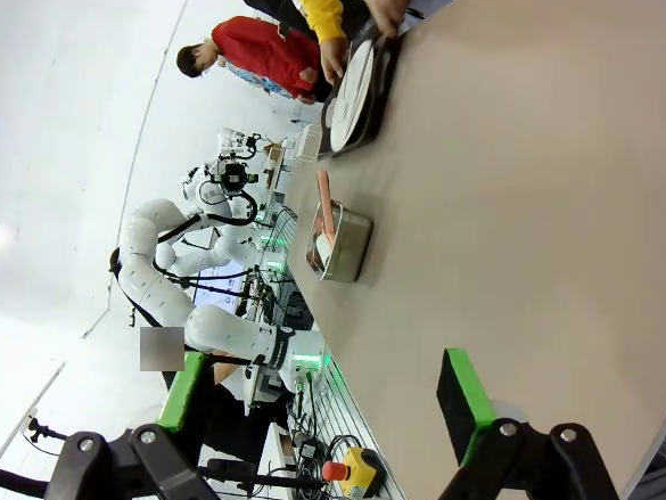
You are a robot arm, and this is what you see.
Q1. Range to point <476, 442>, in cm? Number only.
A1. 9.2

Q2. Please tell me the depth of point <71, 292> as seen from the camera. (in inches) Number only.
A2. 161.7

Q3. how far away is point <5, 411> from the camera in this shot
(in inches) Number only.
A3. 99.9

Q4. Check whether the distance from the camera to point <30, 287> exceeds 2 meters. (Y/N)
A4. Y.

